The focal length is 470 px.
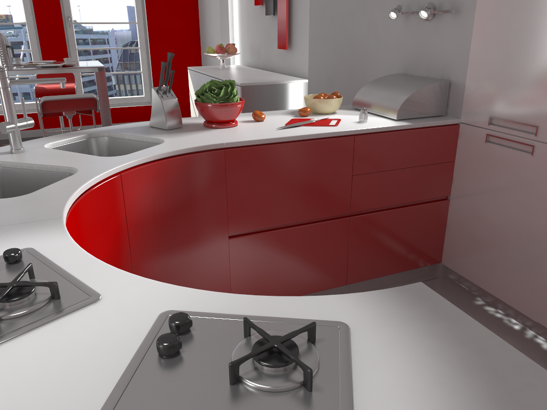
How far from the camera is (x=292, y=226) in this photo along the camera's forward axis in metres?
2.15

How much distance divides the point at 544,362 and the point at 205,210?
153cm

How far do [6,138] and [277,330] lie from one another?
20.5ft

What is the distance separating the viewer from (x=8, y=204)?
1.24m

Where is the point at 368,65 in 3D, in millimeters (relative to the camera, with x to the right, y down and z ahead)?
(590, -870, 2949)

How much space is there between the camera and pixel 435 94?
231 cm

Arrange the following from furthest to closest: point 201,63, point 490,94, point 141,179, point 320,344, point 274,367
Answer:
point 201,63
point 490,94
point 141,179
point 320,344
point 274,367

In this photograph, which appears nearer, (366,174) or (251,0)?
(366,174)

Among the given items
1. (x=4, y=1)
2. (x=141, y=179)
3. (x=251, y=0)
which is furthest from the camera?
(x=4, y=1)

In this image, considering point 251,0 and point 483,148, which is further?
point 251,0

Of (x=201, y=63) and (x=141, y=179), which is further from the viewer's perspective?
(x=201, y=63)

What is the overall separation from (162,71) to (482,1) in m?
1.44

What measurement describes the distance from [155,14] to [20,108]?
2.08m

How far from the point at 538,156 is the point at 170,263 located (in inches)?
61.4

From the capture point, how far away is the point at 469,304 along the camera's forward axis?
2.37m

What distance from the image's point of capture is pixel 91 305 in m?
0.79

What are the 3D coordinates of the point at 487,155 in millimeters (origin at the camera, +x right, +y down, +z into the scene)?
(990, -228, 2186)

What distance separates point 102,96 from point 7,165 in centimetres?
266

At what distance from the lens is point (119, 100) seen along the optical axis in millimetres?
6391

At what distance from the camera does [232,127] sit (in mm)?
2154

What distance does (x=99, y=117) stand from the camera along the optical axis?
6.26 metres

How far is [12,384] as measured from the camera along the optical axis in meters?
0.61

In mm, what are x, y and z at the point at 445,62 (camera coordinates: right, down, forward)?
(853, -705, 2346)
